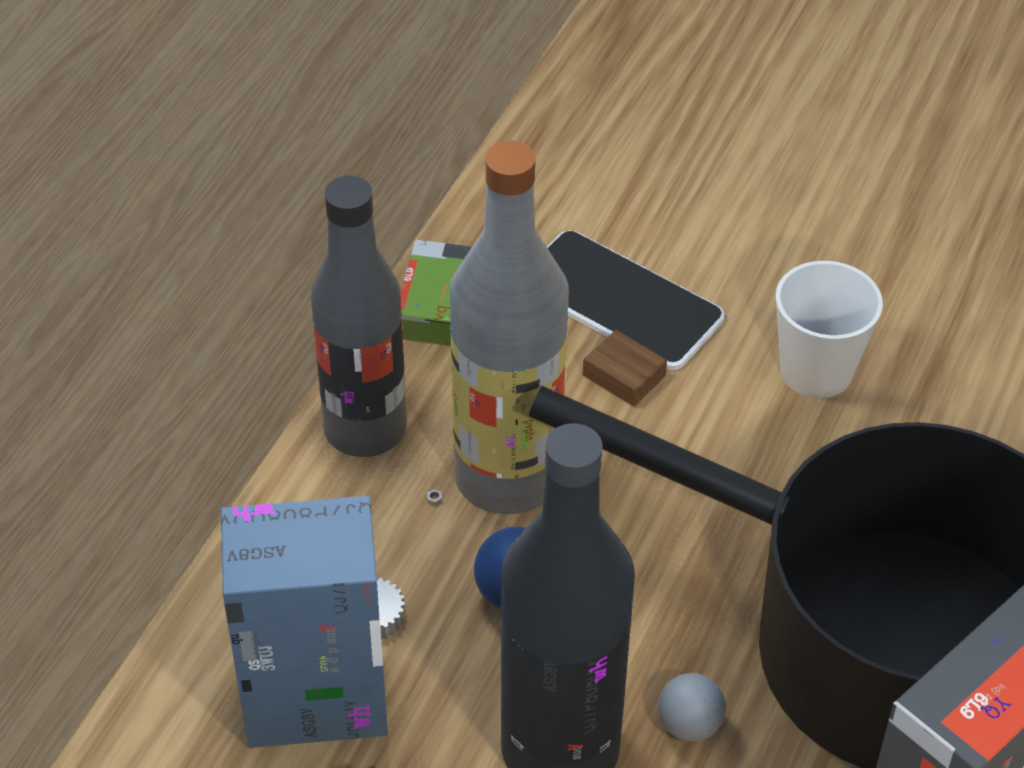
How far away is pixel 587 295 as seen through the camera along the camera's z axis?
159.0cm

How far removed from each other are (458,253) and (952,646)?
47.1 cm

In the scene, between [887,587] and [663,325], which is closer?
[887,587]

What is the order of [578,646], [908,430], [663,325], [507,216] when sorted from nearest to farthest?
[578,646], [507,216], [908,430], [663,325]

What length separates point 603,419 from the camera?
1.343 metres

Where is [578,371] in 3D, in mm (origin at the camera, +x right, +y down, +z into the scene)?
(49, -9, 1552)

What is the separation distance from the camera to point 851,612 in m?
1.409

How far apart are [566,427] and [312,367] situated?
5.496 ft

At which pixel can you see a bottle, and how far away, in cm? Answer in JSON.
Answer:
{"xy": [358, 329], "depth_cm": 139.6}

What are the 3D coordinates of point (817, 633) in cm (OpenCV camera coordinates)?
(18.3, 14.9, 126.8)

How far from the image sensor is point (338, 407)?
4.799 ft

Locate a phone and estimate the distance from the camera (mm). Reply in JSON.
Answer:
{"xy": [633, 300], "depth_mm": 1587}

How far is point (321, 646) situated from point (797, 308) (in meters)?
0.472

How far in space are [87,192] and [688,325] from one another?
63.35 inches

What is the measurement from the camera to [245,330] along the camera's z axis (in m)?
2.817

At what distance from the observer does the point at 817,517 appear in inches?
55.53

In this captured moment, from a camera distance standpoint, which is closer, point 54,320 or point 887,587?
point 887,587

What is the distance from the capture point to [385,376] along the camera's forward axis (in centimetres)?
144.2

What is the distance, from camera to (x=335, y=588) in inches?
48.09
